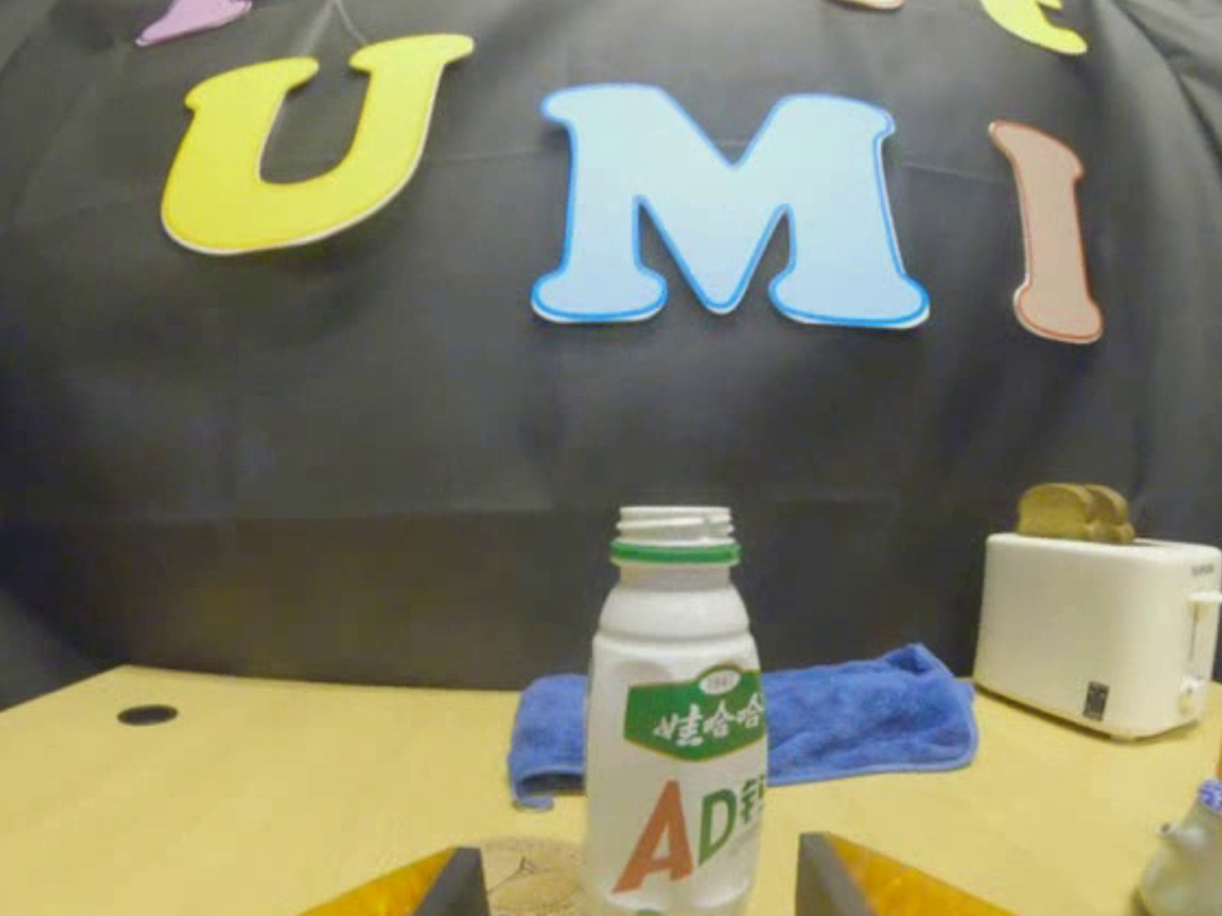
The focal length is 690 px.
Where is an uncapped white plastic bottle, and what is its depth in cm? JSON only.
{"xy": [672, 764], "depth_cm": 18.7}
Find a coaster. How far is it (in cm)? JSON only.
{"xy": [532, 886], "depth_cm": 28.9}
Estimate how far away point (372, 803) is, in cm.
37.9
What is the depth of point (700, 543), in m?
0.20
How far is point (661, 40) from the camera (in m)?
0.55
